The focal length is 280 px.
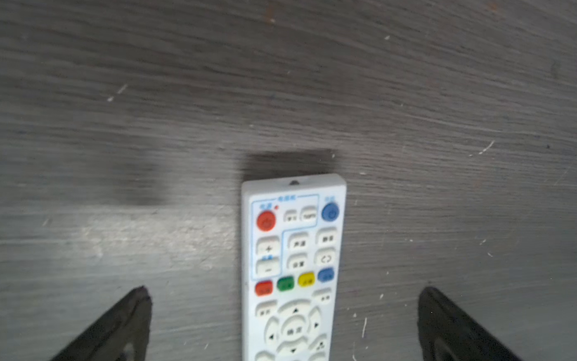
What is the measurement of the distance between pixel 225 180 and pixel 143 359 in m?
0.067

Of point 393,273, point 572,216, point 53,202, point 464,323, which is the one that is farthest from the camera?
point 572,216

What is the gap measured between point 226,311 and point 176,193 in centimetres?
7.4

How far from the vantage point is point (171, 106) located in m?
0.107

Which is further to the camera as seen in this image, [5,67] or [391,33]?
[391,33]

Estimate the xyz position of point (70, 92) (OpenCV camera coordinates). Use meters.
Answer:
(-0.078, -0.030, 0.094)

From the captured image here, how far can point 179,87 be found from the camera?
0.343 ft

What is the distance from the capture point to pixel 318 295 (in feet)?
0.495

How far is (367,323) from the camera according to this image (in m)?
0.206

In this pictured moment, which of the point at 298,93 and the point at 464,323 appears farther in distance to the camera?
the point at 298,93

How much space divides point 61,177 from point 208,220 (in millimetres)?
60

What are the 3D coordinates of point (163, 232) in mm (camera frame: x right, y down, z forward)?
(-57, 21, 128)

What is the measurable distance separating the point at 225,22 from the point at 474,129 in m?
0.154

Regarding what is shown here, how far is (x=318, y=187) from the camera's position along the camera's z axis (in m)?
0.129

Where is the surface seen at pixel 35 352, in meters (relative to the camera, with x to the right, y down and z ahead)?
(-0.114, 0.071, 0.131)

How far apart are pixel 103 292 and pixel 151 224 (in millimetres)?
37

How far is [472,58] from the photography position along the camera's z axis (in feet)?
0.481

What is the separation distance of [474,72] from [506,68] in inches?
0.97

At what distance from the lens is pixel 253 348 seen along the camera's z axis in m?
0.151

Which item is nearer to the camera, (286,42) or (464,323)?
(464,323)

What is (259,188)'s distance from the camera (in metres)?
0.124

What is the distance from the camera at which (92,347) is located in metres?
0.073

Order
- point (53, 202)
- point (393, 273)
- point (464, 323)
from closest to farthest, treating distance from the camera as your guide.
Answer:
point (464, 323)
point (53, 202)
point (393, 273)
